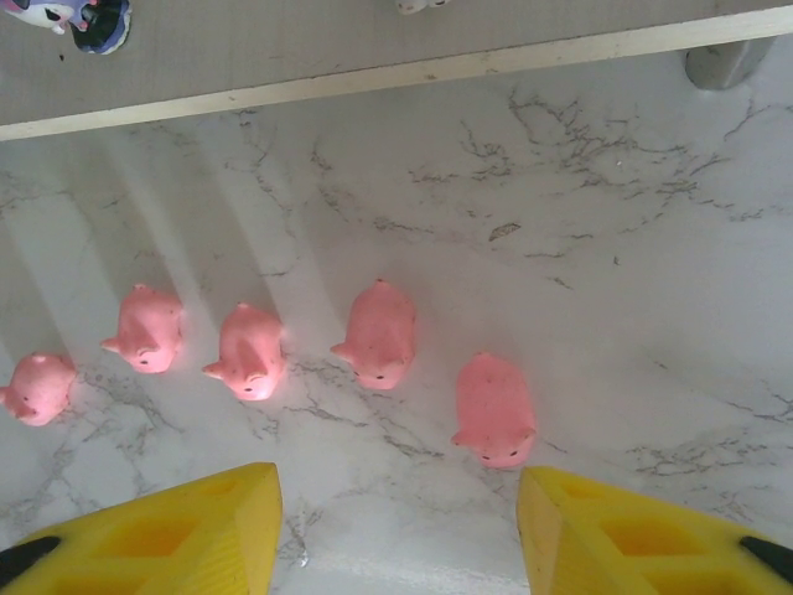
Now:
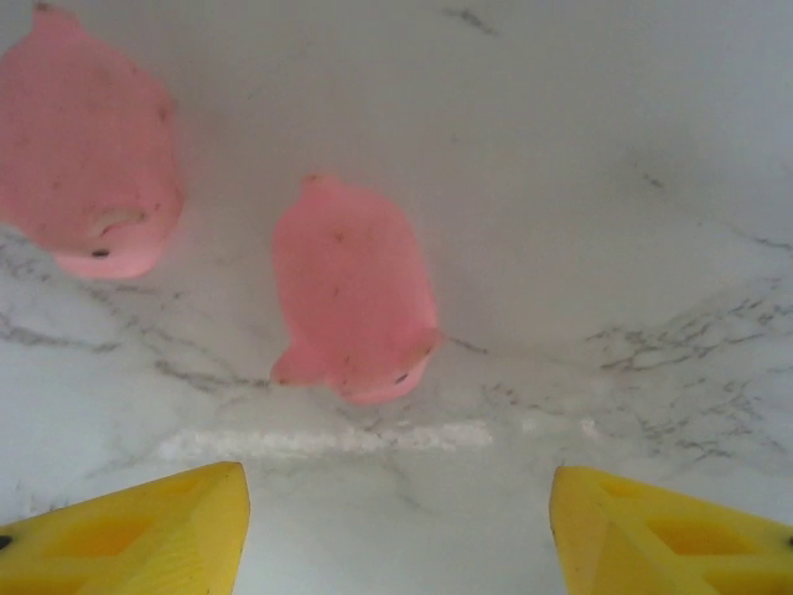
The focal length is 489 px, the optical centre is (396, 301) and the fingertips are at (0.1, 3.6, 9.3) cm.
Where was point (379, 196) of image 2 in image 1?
[510, 362]
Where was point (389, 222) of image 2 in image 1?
[514, 376]
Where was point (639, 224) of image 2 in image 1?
[654, 388]
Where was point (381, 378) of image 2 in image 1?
[503, 450]
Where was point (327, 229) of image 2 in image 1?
[483, 376]
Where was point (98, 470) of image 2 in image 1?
[342, 494]
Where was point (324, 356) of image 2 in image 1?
[476, 435]
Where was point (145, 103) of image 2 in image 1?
[408, 315]
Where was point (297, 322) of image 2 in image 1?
[465, 418]
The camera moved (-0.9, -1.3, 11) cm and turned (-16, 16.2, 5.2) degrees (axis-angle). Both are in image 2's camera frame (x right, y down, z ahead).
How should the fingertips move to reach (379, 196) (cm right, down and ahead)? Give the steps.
Match in image 1: (510, 362)
Lens distortion: small
With the camera's turn undone = (510, 362) rotated by (16, -16.2, -5.2) degrees = (368, 220)
Parallax in y = 220 - 196 = 24 px
Pixels from centre = 220 - 301 = -81 px
Depth = (focal length · move down - pixels from centre · move ahead) / parallax = (489 · (-1.3) - (-81) · 11) / 24 = (-635.7 - (-891)) / 24 = 255.3 / 24 = 10.6 cm
Right of the camera = (x - centre x) · depth / focal length = (379 - 396) · 10.6 / 489 = -0.4 cm
Down from the camera = (y - centre y) · depth / focal length = (196 - 301) · 10.6 / 489 = -2.3 cm
Offset = (right, down, depth) - fingertips = (-0.4, -2.3, 10.6) - (0.1, 3.6, 9.3) = (-0.5, -5.9, 1.3) cm
Would the fingertips close on that exact spot? no
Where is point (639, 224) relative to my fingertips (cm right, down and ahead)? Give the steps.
Match in image 1: (654, 388)
Lens distortion: small
With the camera's turn undone = (654, 388) rotated by (16, -16.2, -5.2) degrees = (495, 232)
Parallax in x = 495 - 639 = -144 px
Pixels from centre = 495 - 396 = 99 px
Depth = (focal length · move right - pixels from centre · move ahead) / parallax = (489 · (-0.9) - 99 · 11) / (-144) = (-440.1 - 1089) / (-144) = -1529.1 / (-144) = 10.6 cm
Right of the camera = (x - centre x) · depth / focal length = (639 - 396) · 10.6 / 489 = 5.3 cm
Down from the camera = (y - centre y) · depth / focal length = (224 - 301) · 10.6 / 489 = -1.7 cm
Offset = (right, down, depth) - fingertips = (5.3, -1.7, 10.6) - (0.1, 3.6, 9.3) = (5.2, -5.3, 1.3) cm
Would the fingertips close on that exact spot? no
